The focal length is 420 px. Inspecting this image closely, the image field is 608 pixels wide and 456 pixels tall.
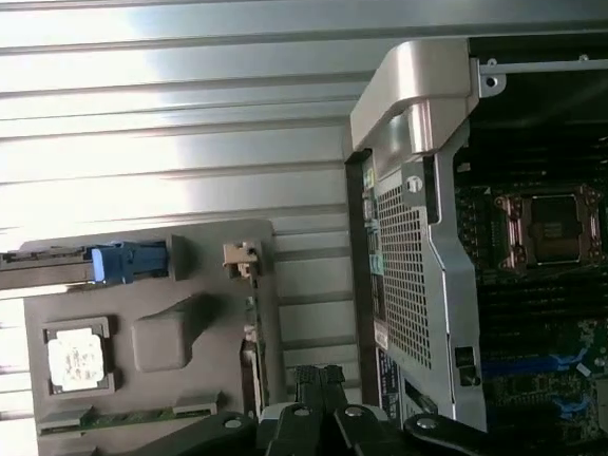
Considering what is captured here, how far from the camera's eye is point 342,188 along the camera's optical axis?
38.0cm

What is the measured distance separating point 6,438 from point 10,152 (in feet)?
0.822

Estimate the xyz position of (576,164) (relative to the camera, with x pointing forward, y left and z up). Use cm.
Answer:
(37.7, -24.4, 5.7)

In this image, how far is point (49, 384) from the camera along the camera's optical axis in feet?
1.088

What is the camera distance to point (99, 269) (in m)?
0.200

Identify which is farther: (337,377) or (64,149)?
(64,149)

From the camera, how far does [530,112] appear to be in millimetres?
348

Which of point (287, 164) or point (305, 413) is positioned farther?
point (287, 164)

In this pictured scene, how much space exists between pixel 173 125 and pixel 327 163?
0.142 metres

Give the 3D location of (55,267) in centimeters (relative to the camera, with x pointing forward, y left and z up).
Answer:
(20.8, 12.8, -2.0)

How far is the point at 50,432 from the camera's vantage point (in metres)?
0.319

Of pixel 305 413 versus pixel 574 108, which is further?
pixel 574 108

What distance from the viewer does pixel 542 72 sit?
225 mm

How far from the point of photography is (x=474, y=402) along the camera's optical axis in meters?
0.208

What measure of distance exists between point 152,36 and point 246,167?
0.476 ft

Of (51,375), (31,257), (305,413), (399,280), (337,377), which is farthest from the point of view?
(51,375)

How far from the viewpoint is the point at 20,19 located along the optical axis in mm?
367

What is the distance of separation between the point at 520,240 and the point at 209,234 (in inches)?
10.75

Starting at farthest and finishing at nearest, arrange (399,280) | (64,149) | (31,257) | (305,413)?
(64,149), (399,280), (31,257), (305,413)

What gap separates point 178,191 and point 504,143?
292 millimetres

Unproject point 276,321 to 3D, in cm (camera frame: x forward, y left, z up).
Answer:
(36.6, 2.5, -8.3)

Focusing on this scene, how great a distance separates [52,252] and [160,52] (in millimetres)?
237

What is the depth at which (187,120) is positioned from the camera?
0.372 m
